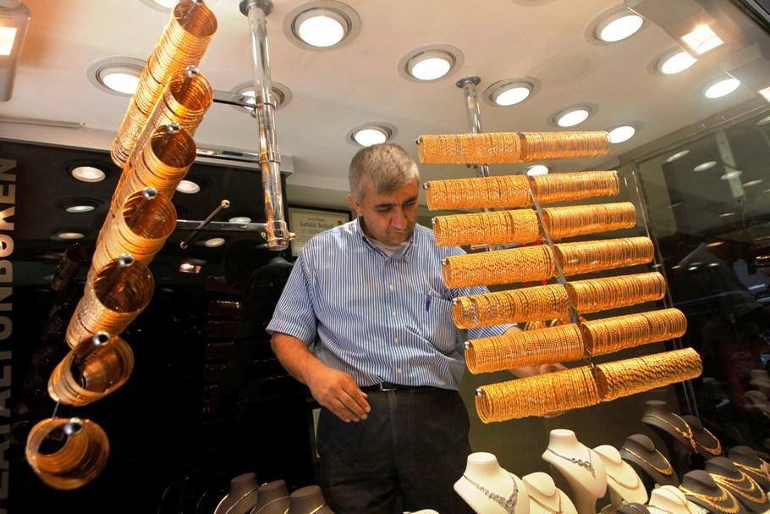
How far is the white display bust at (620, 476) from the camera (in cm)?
78.6
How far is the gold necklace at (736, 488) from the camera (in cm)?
80.7
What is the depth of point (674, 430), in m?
0.95
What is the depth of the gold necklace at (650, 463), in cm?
84.7
